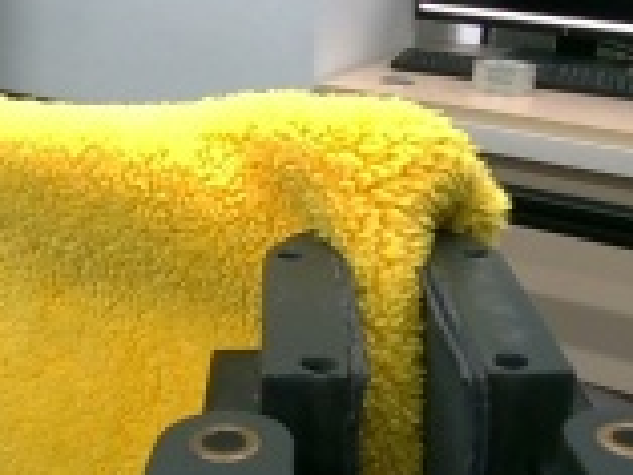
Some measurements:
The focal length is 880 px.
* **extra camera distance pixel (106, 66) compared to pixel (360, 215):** 152.3 cm
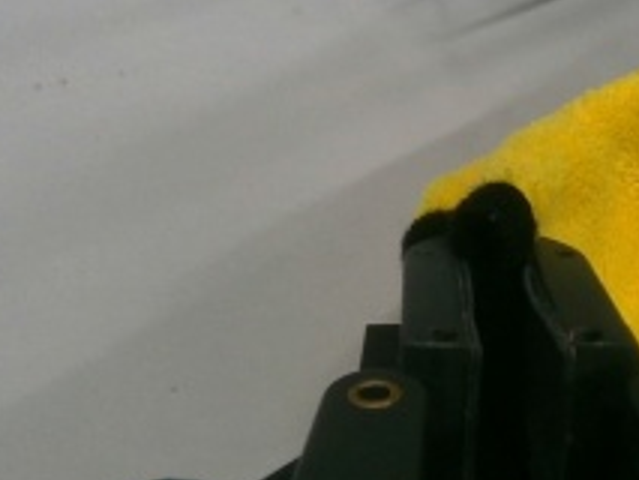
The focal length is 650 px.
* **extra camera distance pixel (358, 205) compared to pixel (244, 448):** 3.7 cm
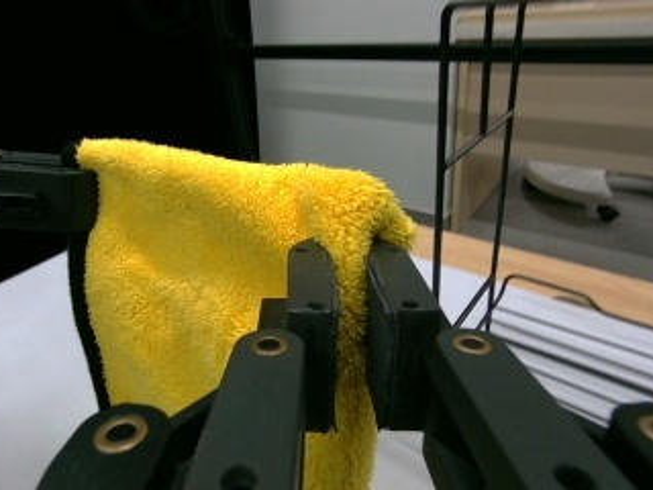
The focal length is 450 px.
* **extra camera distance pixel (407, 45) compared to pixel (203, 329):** 101.3 cm
